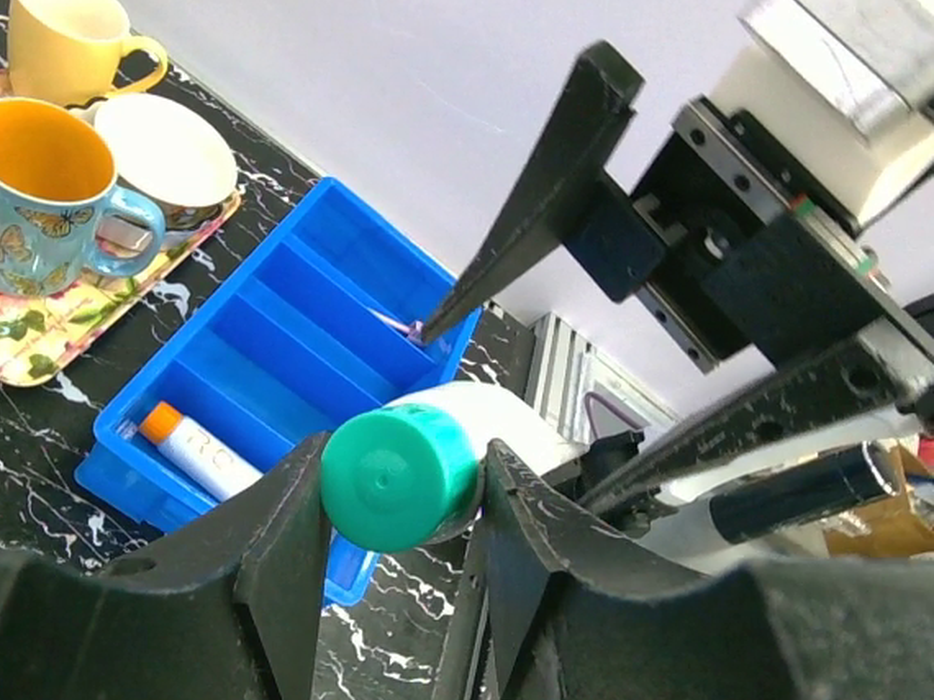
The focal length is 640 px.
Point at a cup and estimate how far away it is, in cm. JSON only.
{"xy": [25, 228], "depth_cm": 39.6}
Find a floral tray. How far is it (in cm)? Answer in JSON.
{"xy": [22, 340], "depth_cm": 45.1}
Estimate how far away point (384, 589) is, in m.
0.527
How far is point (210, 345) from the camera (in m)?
0.535
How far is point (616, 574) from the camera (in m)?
0.070
